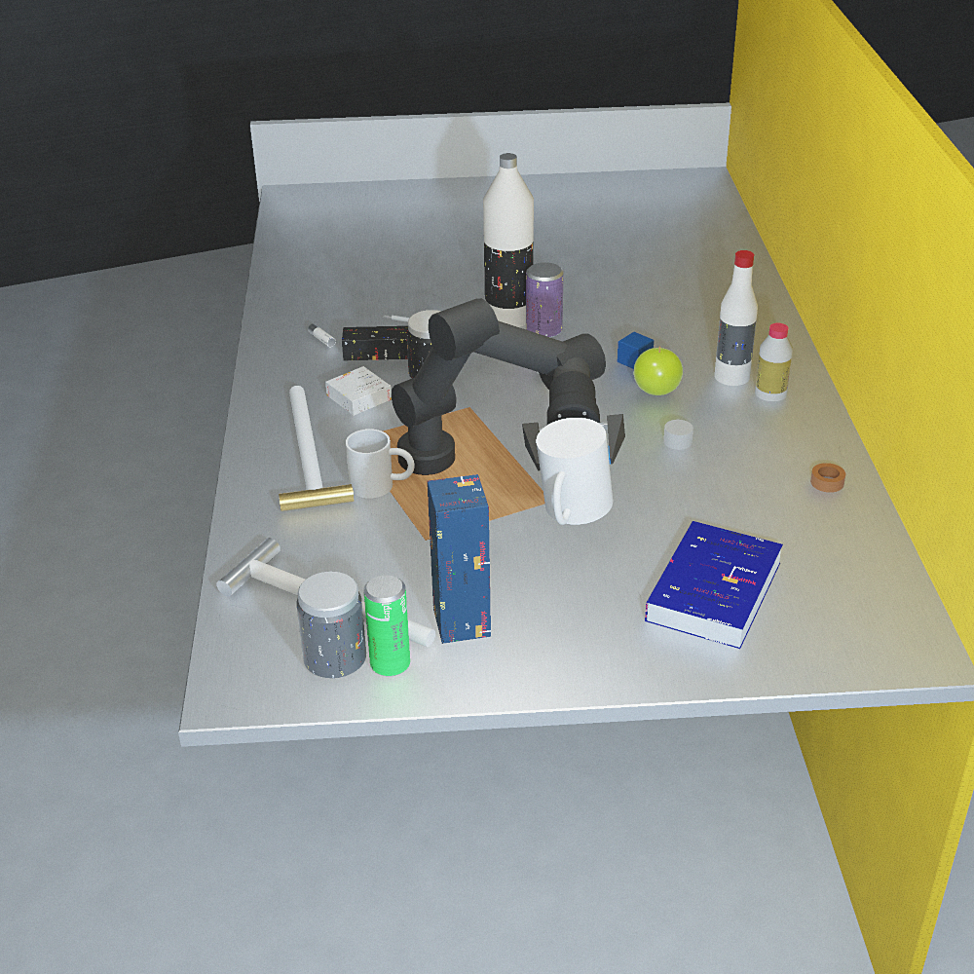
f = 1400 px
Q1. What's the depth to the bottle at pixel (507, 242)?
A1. 2.44 m.

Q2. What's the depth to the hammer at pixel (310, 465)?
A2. 2.16 m.

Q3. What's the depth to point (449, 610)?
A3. 1.84 m.

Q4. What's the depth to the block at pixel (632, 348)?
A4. 2.40 m.

